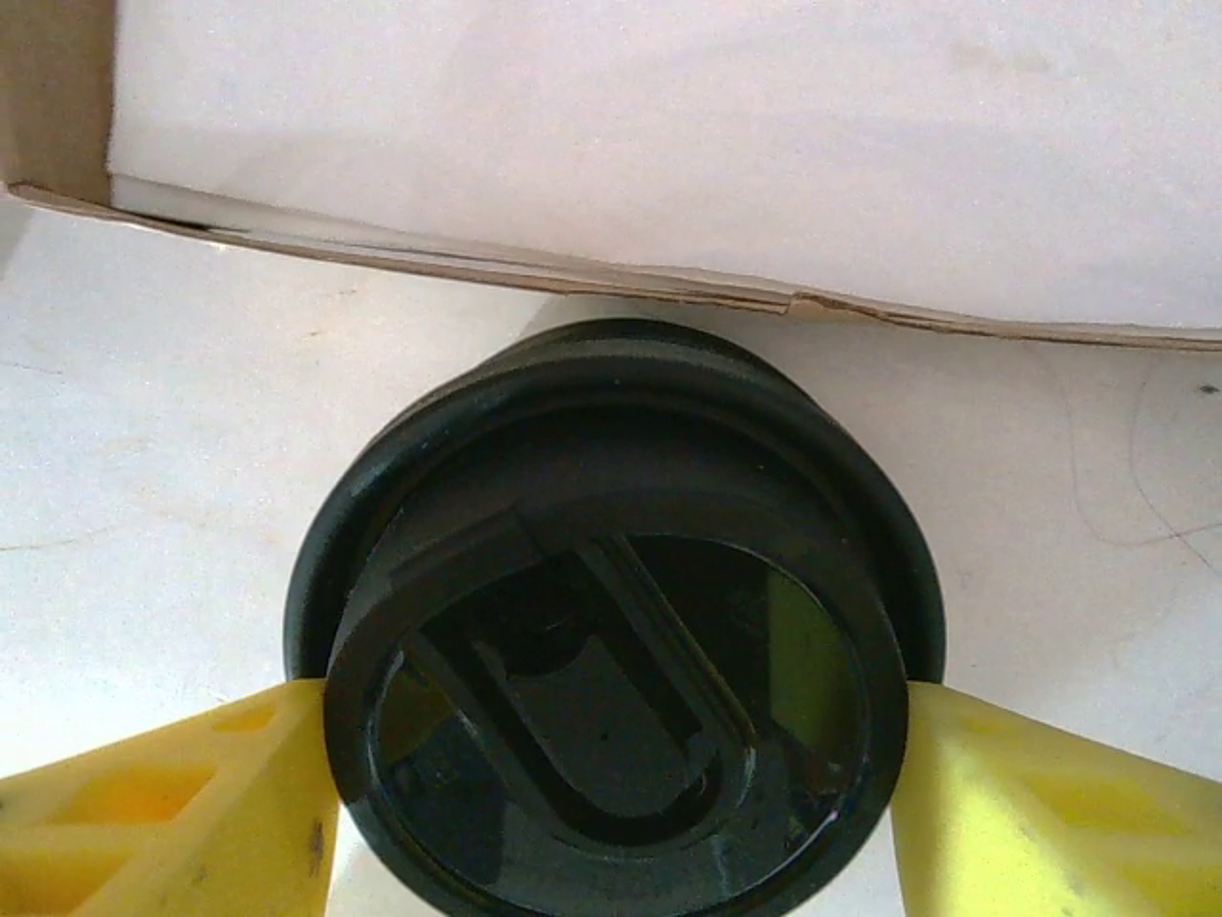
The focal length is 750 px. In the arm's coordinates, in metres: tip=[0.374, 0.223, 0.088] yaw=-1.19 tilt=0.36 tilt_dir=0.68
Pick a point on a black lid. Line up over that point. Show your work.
Black lid: pixel (613, 650)
Going straight down, the gripper lands at: (618, 726)
Gap right in the image ≈ -0.001 m
Gap up in the image ≈ 0.011 m
Image right, in the arm's axes = (cos(yaw), sin(yaw)) = (cos(-1.19), sin(-1.19)) = (0.372, -0.928)
Image up, in the arm's axes = (-sin(yaw), cos(yaw)) = (0.928, 0.372)
Move = gap right · image right + gap up · image up = -0.001 · (0.372, -0.928) + 0.011 · (0.928, 0.372) = (0.010, 0.005) m
Goal = tip + move = (0.374, 0.223) + (0.010, 0.005) = (0.384, 0.228) m
Length of the move = √(0.010² + 0.005²) = 0.011 m
Lined up before the move (within 0.02 m)? 0.011 < 0.02, so yes
